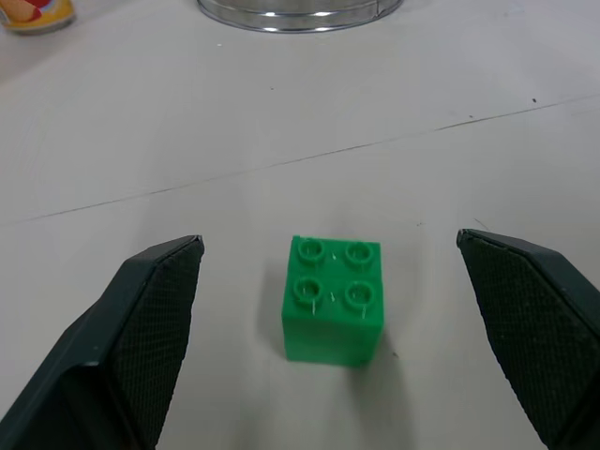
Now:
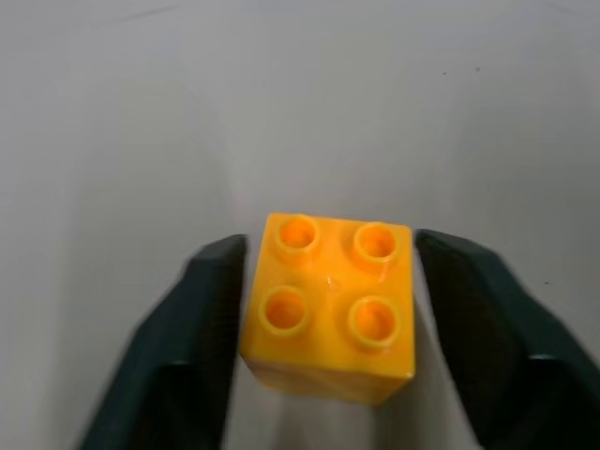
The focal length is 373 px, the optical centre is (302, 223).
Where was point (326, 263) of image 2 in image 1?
moved
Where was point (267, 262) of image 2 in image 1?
moved
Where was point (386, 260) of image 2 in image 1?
moved
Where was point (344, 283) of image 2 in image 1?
moved
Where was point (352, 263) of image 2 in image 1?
moved
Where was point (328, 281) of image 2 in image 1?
moved
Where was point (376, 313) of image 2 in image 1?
moved
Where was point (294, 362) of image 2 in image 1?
moved
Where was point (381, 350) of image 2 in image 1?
moved
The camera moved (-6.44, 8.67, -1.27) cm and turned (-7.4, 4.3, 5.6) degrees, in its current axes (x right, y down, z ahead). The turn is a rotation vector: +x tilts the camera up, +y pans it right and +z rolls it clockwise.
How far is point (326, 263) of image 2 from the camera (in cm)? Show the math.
In image 1: it moved, so can't triangulate
Depth ≈ 8.5 cm
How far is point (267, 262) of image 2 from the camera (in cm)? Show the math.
In image 1: it moved, so can't triangulate
Depth ≈ 8.7 cm
